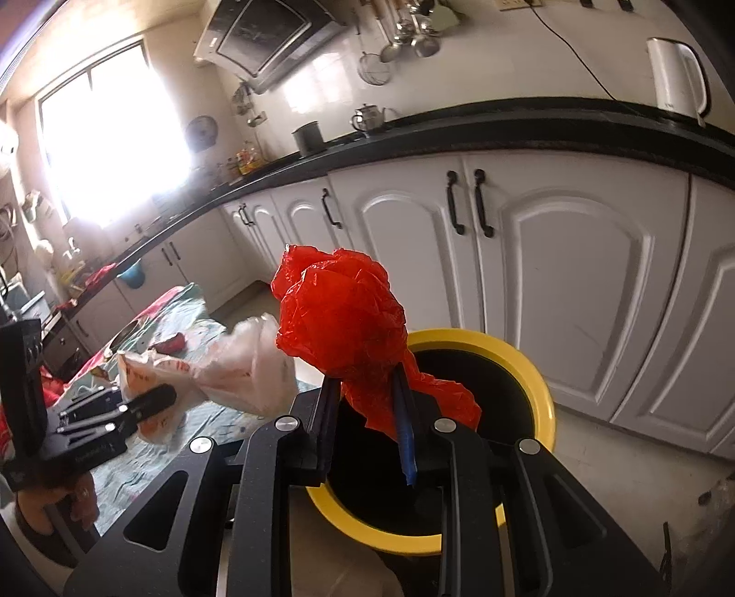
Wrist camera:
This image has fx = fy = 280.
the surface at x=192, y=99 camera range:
154.7 centimeters.
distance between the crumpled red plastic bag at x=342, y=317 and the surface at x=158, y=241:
179.2 centimeters.
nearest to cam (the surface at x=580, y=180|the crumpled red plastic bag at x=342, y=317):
The crumpled red plastic bag at x=342, y=317.
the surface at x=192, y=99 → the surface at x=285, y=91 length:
105.3 centimeters.
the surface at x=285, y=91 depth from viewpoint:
130.4 centimeters.
